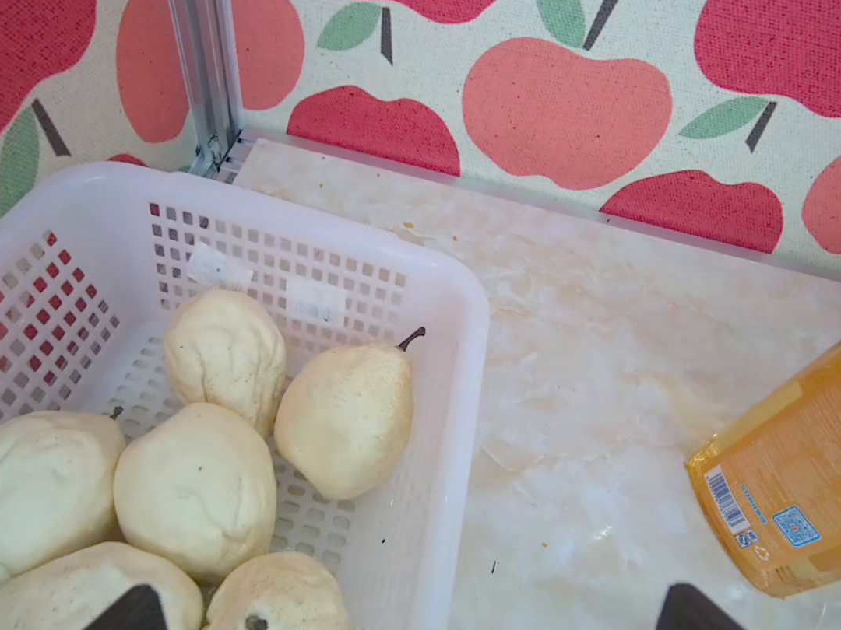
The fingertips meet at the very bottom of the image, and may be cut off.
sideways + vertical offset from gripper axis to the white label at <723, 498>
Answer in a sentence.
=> It's 0.197 m to the right and 0.163 m down.
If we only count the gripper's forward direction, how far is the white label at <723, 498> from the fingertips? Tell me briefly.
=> 0.185 m from the fingertips.
